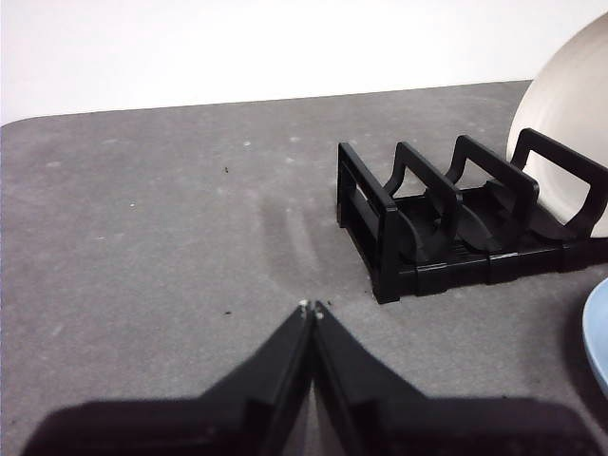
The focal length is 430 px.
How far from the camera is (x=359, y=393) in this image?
79 mm

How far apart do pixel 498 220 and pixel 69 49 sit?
657mm

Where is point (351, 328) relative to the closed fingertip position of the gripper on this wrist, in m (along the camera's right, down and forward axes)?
(0.027, 0.040, 0.154)

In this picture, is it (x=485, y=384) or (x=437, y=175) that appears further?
(x=437, y=175)

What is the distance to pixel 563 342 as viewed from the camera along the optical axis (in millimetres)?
275

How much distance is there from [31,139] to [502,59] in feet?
2.596

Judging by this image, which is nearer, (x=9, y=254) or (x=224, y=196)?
(x=9, y=254)

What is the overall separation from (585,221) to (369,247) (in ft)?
0.540

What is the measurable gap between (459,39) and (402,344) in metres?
0.671

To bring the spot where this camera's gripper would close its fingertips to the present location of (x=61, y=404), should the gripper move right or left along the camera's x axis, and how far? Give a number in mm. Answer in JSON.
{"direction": "left", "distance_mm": 139}

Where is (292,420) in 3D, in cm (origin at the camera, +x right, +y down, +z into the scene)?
(-0.4, 4.1, 9.1)

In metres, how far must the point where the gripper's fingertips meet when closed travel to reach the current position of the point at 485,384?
0.166

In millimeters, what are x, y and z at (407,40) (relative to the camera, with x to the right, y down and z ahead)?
(166, -326, 751)

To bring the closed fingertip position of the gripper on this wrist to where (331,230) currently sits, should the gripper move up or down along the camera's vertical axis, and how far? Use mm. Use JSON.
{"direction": "up", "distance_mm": 25}

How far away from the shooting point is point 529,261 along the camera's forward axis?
32.2 cm

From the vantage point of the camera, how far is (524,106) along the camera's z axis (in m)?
0.428

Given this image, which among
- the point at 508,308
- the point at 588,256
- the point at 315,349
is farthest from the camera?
the point at 588,256

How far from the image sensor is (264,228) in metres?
0.395

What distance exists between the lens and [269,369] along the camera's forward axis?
0.291 feet

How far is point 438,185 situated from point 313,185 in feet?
0.597

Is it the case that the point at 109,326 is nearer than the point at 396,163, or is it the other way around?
the point at 109,326

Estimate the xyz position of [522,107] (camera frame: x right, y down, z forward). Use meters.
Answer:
(0.210, -0.120, 0.429)

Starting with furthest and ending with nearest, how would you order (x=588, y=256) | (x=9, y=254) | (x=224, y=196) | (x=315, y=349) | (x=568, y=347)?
1. (x=224, y=196)
2. (x=9, y=254)
3. (x=588, y=256)
4. (x=568, y=347)
5. (x=315, y=349)

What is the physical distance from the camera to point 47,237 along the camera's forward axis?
0.385 m

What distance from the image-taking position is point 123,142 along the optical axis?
0.585 metres

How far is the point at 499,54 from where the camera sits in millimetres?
797

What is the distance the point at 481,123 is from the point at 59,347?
1.913 ft
